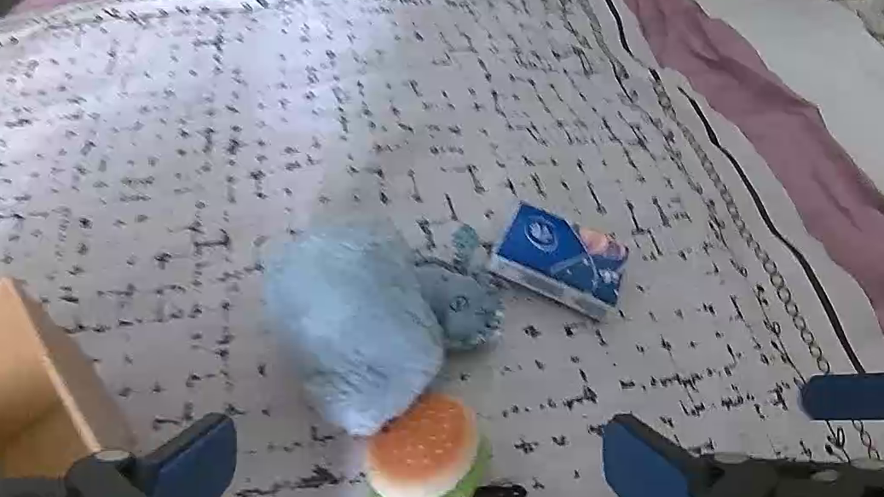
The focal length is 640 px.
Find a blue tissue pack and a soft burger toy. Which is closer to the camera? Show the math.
Blue tissue pack: at (559, 261), depth ≈ 34.0 cm
Soft burger toy: at (424, 457), depth ≈ 25.4 cm
Compare the depths: 25.4 < 34.0
Closer: soft burger toy
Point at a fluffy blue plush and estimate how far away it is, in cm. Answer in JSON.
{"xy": [351, 329], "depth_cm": 25.2}
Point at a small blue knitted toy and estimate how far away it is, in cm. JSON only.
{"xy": [461, 299], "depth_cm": 32.3}
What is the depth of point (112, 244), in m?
0.37
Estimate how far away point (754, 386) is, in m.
0.33
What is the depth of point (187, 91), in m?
0.48
